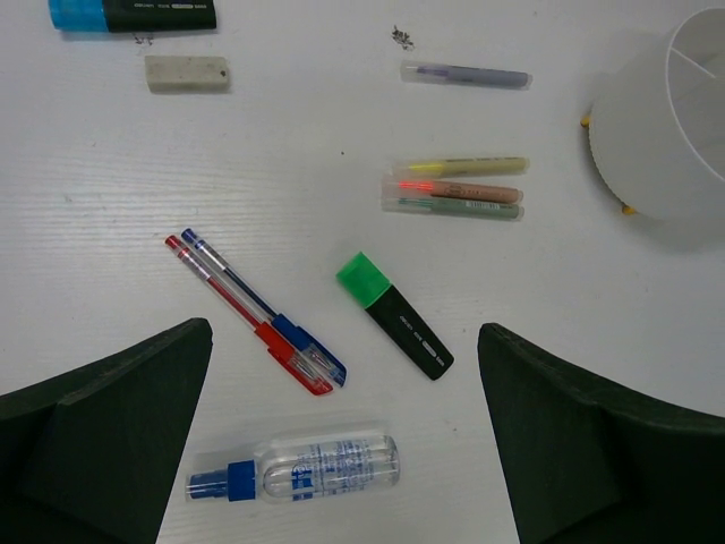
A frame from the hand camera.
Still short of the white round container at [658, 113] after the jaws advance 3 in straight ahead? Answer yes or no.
Yes.
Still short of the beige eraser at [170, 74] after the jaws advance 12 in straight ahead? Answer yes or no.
No.
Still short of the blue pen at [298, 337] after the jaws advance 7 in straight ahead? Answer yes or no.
No.
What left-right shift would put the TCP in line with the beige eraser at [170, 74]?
It comes to 4.9 in left.
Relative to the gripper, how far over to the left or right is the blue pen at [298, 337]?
About 1.4 in left, I think.
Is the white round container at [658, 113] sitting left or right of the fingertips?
That's right.
